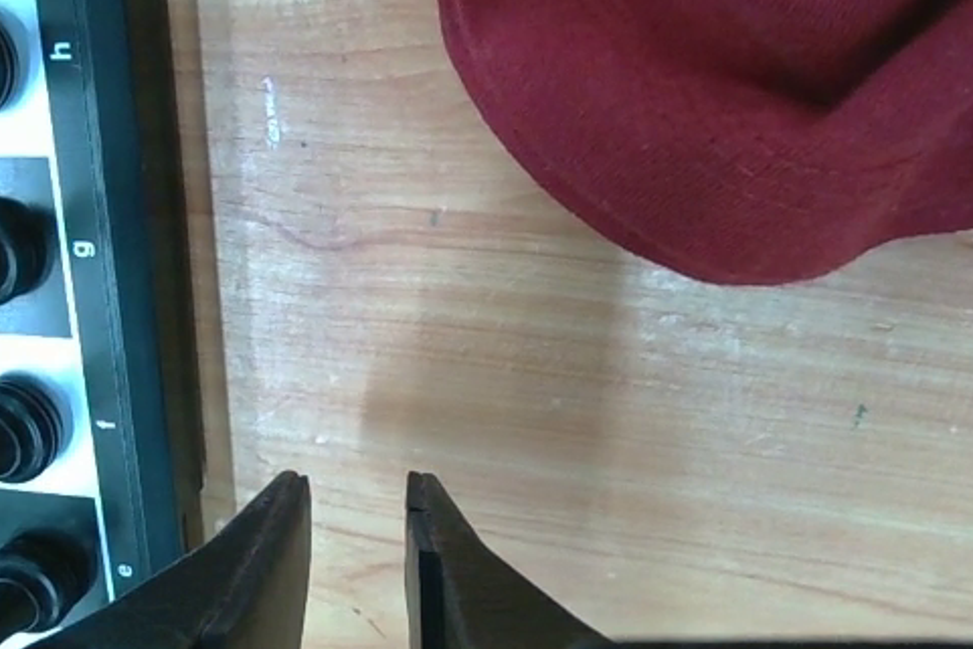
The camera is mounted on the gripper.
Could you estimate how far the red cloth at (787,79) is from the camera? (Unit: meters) 0.106 m
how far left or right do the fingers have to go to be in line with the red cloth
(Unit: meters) 0.054 m to the right
